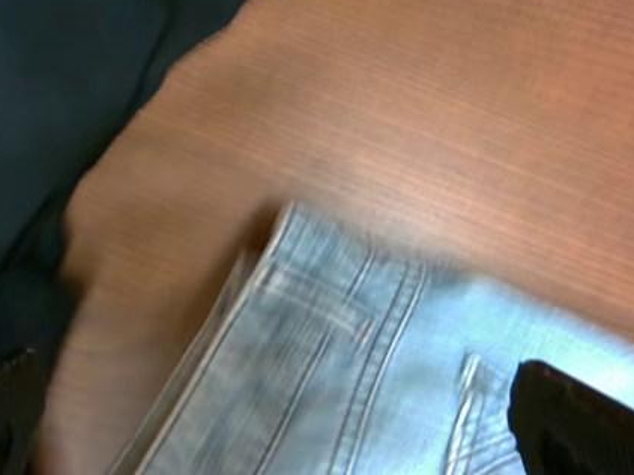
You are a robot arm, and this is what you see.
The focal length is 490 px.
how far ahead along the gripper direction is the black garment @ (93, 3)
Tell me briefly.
About 15 cm along the axis.
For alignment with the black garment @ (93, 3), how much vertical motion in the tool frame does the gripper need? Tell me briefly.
Looks like 6 cm up.
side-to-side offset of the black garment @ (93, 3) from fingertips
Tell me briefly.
Something like 8 cm to the left.
